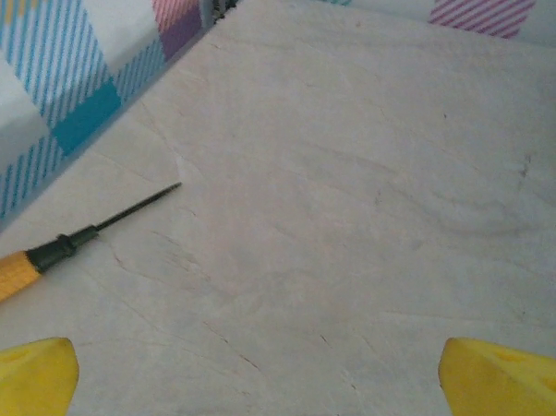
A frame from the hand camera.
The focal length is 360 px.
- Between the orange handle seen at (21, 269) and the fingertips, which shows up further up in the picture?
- the orange handle seen at (21, 269)
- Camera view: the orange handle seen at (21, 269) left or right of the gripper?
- left
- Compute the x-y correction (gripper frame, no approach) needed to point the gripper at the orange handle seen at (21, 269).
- left: 13.7 cm and down: 4.5 cm
